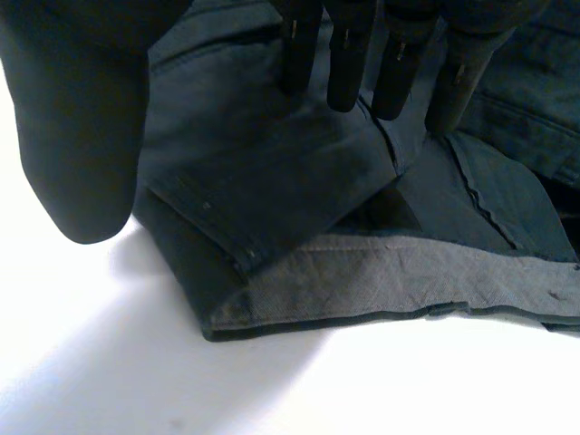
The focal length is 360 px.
<question>Okay, the spot at (288, 403) versus the spot at (516, 411): which one's closer to the camera?</question>
<answer>Pretty sure it's the spot at (288, 403).</answer>
<question>How long would a straight line from the spot at (516, 411) to the spot at (288, 403) be?</question>
<answer>Roughly 14.6 cm.</answer>
